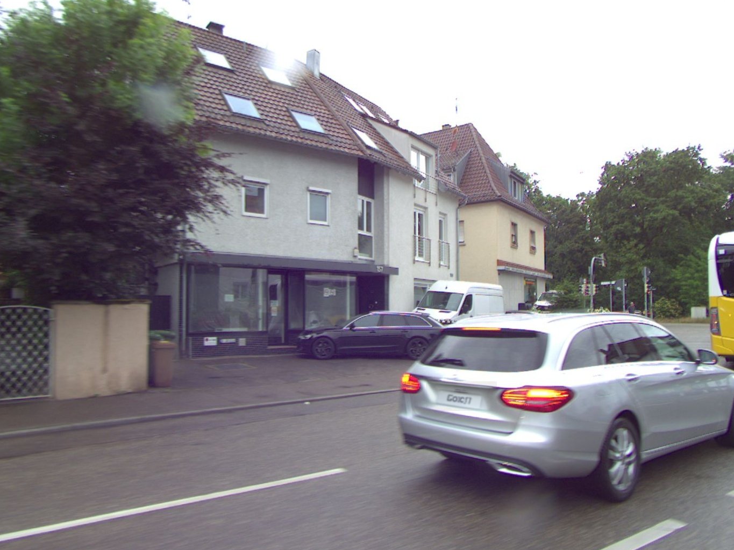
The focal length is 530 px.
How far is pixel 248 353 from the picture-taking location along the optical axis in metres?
16.0

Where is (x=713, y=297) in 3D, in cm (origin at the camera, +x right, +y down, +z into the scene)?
(851, 56, 1386)

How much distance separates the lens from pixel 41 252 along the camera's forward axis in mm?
7945

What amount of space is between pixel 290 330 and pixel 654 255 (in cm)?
5473

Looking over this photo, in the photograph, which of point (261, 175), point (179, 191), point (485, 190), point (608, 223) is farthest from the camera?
point (608, 223)

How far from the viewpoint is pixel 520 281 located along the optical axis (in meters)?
36.1

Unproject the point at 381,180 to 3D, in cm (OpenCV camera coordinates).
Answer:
(54, -365, 2154)

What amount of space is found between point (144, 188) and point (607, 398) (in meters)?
7.80

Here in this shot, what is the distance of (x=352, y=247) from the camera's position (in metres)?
19.7

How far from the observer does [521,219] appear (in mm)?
36813

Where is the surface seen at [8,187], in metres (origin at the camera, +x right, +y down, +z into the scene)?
(-5.67, -1.33, 7.96)

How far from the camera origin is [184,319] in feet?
51.5

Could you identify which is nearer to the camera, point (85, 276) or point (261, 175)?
point (85, 276)

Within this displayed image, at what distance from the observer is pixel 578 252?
2581 inches

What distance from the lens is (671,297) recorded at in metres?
59.0

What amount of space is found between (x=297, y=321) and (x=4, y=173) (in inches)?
454

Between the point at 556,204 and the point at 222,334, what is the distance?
59277 millimetres

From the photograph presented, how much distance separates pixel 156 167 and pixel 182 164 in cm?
53

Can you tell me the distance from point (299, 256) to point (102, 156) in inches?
366

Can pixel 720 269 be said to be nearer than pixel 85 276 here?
No

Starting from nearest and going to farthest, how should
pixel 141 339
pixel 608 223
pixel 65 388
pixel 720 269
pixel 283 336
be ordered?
pixel 65 388
pixel 141 339
pixel 720 269
pixel 283 336
pixel 608 223

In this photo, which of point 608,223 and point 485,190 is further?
point 608,223

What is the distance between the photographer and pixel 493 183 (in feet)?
109
